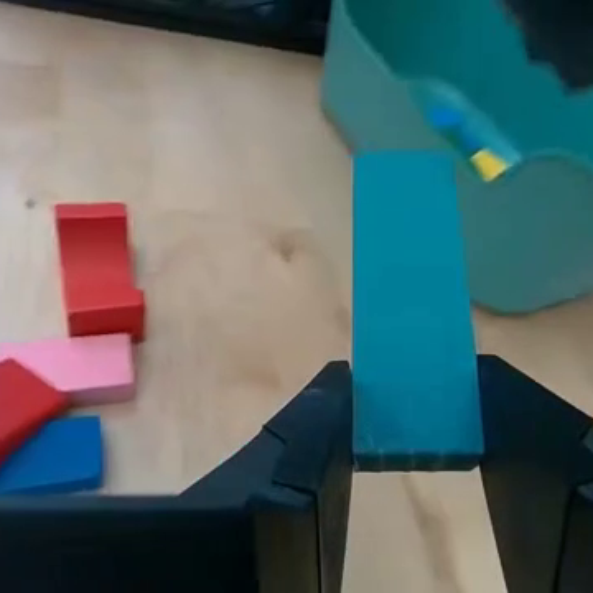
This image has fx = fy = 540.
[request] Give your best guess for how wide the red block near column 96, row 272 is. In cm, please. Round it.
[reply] 3
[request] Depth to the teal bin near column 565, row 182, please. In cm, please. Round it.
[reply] 24
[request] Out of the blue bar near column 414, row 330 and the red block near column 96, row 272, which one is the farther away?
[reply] red block
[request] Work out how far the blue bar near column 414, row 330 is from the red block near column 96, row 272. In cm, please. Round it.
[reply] 18
